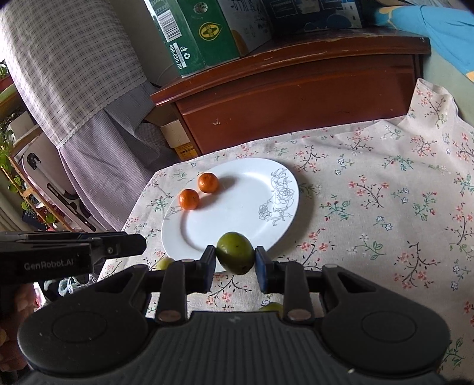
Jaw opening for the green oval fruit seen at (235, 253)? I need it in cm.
2.9
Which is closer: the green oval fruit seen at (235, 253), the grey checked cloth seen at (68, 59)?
green oval fruit
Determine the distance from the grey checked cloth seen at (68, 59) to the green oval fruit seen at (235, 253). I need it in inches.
25.0
